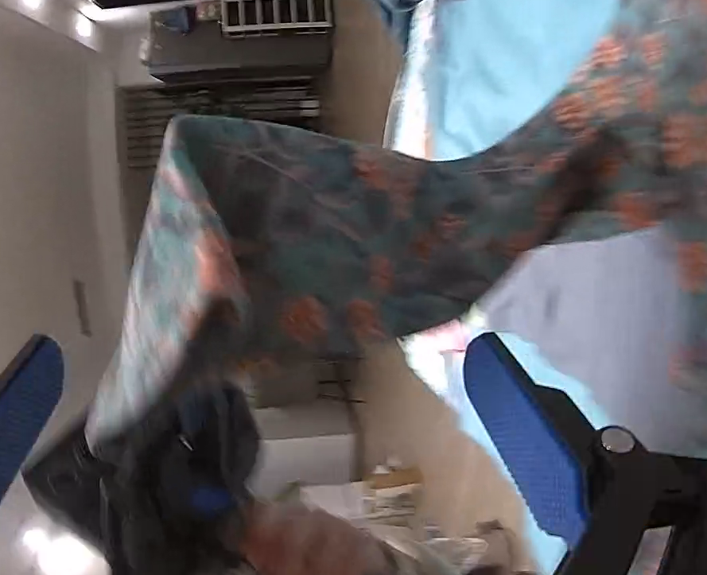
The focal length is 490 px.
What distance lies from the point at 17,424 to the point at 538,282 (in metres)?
0.450

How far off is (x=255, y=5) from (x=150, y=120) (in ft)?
6.112

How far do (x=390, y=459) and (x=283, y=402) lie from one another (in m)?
1.494

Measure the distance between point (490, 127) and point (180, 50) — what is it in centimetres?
411.4

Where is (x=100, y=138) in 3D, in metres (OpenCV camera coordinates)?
(-2.437, -1.396, 4.117)

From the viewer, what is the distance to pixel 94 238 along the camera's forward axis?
14.106ft

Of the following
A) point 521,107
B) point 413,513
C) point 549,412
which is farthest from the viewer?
point 413,513

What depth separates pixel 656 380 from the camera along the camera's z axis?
0.790ft

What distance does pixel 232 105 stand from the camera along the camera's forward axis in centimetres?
487.2

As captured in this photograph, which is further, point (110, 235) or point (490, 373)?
point (110, 235)

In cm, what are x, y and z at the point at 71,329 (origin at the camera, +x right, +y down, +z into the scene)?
(-248.1, 47.0, 385.9)

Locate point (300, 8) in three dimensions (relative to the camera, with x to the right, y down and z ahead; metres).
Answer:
(-0.391, -2.355, 3.656)

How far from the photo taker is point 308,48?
12.920 ft

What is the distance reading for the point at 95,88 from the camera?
13.017 feet

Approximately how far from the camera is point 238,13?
3.596m

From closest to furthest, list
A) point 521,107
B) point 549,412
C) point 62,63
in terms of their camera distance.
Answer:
point 549,412 → point 521,107 → point 62,63

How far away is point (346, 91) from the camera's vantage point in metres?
3.669

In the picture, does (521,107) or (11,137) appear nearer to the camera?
(521,107)

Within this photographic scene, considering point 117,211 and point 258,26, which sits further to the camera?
point 117,211

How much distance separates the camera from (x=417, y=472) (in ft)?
8.506

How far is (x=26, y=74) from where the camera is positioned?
108.76 inches

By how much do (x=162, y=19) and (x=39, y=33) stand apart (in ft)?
3.977

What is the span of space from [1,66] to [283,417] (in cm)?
363.5
